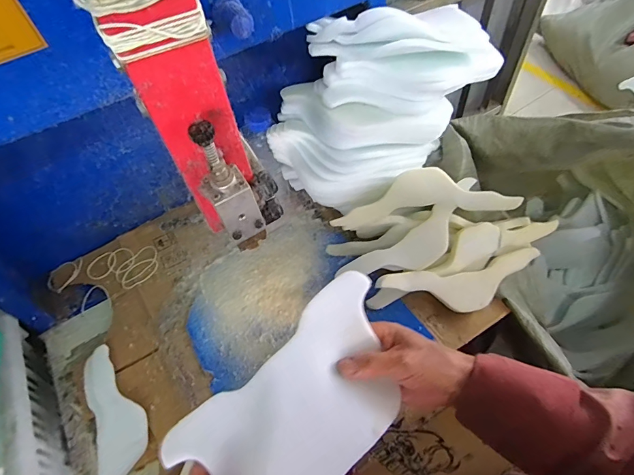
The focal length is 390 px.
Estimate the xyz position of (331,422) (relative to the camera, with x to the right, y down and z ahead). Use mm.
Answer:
(13, 170, 354)

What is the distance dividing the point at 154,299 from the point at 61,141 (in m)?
0.269

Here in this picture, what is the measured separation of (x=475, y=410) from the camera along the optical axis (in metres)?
0.370

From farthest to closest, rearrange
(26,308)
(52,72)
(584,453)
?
1. (26,308)
2. (52,72)
3. (584,453)

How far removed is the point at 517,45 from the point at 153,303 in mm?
1071

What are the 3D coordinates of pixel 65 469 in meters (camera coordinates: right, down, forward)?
(-0.365, 0.338, 0.557)

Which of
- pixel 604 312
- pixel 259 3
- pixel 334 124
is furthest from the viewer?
pixel 604 312

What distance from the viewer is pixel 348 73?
51.2cm

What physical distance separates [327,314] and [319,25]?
0.380 metres

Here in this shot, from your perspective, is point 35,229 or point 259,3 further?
point 35,229

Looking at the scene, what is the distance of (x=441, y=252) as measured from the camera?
578 mm

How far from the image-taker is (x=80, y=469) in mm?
513

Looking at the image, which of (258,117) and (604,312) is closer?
(258,117)

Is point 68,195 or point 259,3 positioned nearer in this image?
point 259,3

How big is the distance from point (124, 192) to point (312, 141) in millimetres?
336

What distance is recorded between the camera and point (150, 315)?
0.617 m

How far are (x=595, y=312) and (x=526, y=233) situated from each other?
1.657 ft

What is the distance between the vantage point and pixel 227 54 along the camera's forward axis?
473mm

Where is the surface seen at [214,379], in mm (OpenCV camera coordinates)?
(-146, 203, 550)

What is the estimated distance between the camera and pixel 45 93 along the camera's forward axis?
0.408 metres

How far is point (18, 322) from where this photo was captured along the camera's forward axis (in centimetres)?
58.6

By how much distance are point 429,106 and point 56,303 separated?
0.674m

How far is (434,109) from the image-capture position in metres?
0.547
